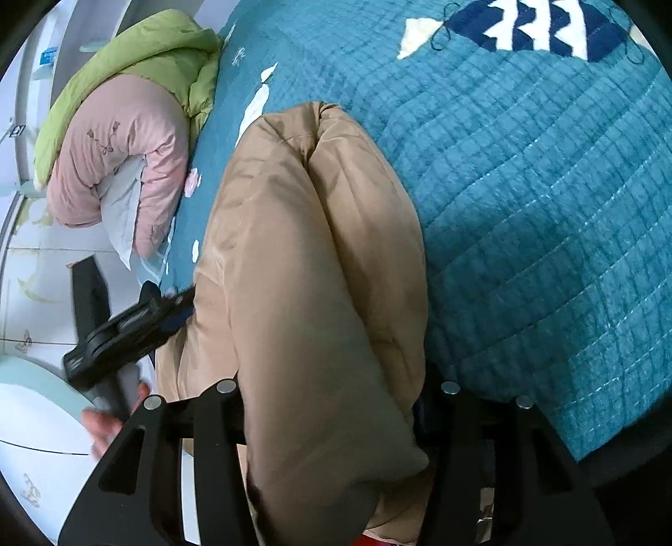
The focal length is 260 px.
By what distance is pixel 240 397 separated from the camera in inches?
2.96

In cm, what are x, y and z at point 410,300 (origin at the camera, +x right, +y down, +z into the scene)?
(2.6, 1.0, 9.0)

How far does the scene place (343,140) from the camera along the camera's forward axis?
0.371 feet

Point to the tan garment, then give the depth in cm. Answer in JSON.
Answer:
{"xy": [303, 261], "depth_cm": 8.3}

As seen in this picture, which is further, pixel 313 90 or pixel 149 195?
pixel 149 195

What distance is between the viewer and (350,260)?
9.8cm

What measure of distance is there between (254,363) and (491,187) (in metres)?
0.104

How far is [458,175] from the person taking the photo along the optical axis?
0.307 ft

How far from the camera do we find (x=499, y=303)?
8.2cm

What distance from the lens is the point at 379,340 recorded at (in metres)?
0.088

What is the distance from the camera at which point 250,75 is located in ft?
0.893

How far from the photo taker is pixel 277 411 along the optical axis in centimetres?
6.2

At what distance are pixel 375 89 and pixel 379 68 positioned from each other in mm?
18

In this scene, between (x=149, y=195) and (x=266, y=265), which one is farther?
(x=149, y=195)

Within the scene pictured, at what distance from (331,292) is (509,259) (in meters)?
0.065

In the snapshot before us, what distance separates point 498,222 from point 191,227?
48.6 cm

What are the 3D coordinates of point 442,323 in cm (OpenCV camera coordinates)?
(4.3, 2.0, 9.9)

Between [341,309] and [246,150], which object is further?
[246,150]
